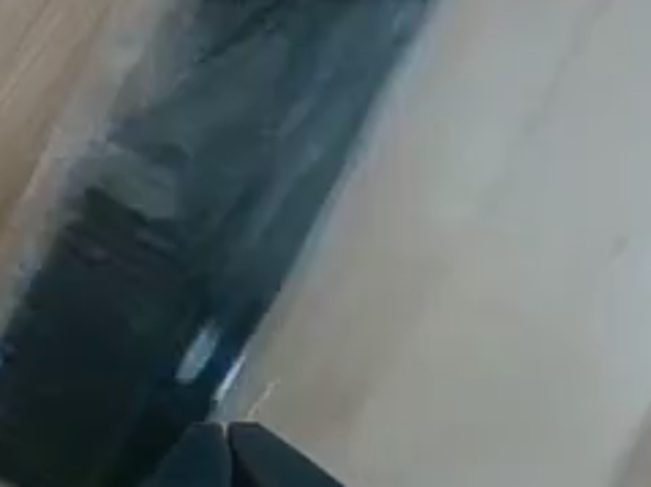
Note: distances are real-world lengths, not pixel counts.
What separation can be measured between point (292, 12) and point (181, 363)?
46mm

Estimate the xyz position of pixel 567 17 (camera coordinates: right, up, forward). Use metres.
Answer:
(0.032, 0.031, 0.133)

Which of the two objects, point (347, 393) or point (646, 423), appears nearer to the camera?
point (347, 393)

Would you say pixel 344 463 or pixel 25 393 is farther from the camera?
pixel 344 463

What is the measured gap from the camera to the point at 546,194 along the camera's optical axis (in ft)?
0.435

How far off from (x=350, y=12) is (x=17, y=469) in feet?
0.232

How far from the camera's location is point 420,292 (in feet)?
0.408

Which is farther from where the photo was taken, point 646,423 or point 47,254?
point 646,423

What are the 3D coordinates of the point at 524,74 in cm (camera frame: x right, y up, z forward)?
(2.6, 2.3, 13.0)

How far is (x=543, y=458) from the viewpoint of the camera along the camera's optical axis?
0.134 meters

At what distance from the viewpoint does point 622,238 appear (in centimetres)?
13.9

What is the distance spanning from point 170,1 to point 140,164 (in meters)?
0.020

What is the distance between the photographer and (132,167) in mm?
105

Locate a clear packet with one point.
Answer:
[178,221]

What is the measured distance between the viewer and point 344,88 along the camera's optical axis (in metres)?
0.117

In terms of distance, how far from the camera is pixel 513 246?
0.429ft

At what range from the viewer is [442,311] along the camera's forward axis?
126mm
